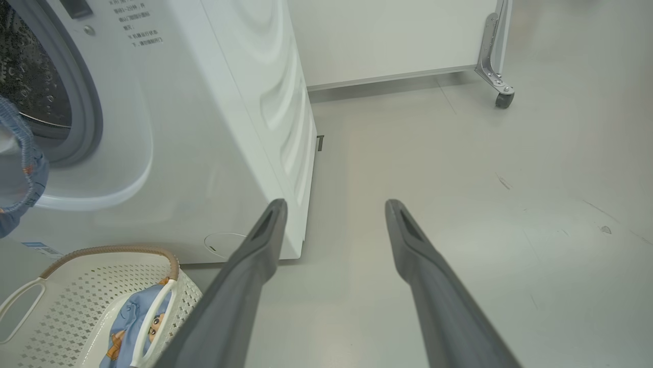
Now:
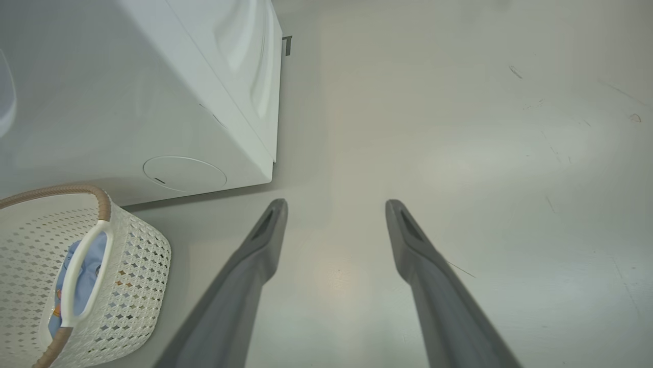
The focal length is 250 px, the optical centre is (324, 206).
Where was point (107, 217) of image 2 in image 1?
[176, 277]
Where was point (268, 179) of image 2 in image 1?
[297, 254]
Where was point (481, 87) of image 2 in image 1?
[476, 193]
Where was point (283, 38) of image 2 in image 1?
[317, 136]
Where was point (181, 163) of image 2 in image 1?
[235, 238]
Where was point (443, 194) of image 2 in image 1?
hidden
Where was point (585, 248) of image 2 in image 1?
[565, 343]
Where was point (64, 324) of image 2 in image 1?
[133, 364]
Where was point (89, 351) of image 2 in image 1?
out of view
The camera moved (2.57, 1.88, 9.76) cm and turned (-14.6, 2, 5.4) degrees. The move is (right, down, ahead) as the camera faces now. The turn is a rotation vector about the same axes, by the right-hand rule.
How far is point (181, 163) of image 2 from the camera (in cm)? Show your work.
Same point in image 1: (235, 238)
Lens distortion: small
Corrected for the turn = (235, 238) rotated by (14.6, -2, -5.4) degrees = (226, 183)
Shift in x = 226 - 181 = 45 px
Pixels from centre = 226 - 324 = -98 px
Depth = (focal length * move right - pixels from centre * move ahead) / shift = (250 * 2.57 - (-98) * 9.76) / 45 = (642.5 - (-956.48)) / 45 = 1598.98 / 45 = 35.5 cm
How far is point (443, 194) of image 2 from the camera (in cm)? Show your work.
Same point in image 1: hidden, so can't triangulate
Depth ≈ 38.1 cm
